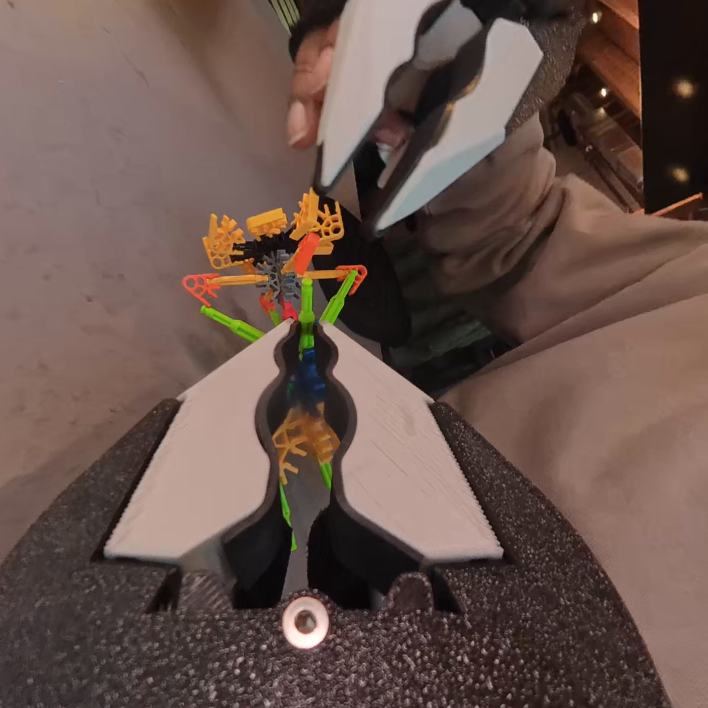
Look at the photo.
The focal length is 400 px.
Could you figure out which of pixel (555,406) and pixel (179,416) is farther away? Pixel (555,406)
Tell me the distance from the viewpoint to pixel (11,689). 0.043 m
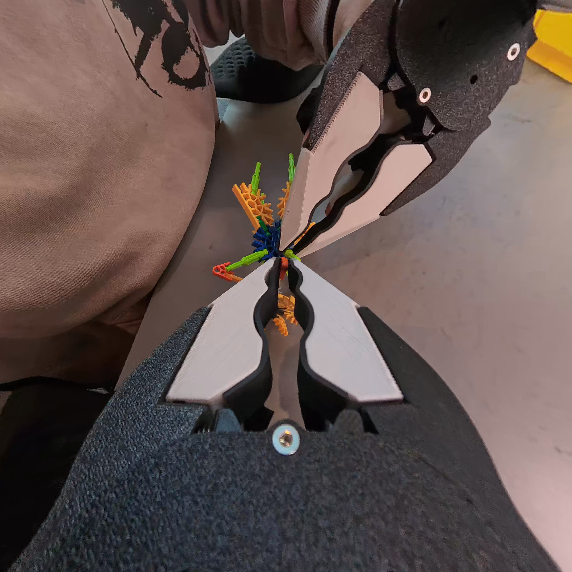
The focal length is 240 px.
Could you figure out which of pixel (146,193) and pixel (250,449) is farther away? Pixel (146,193)
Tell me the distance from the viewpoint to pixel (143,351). 0.216 m
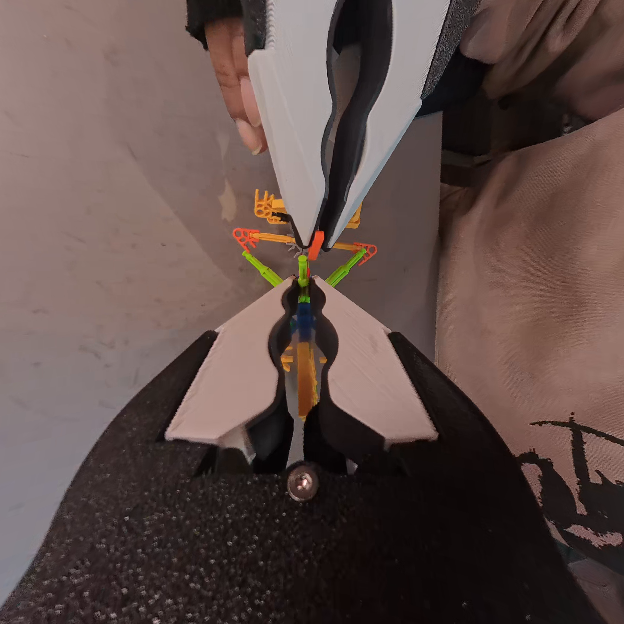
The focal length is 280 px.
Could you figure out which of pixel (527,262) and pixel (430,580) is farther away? Pixel (527,262)
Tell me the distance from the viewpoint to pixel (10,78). 0.115 m
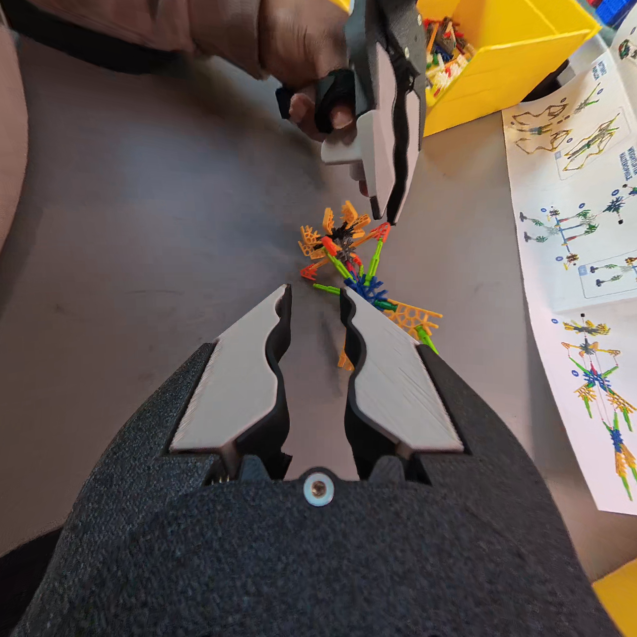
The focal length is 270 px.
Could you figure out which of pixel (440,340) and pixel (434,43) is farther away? Pixel (434,43)
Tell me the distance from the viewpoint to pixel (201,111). 0.258 m
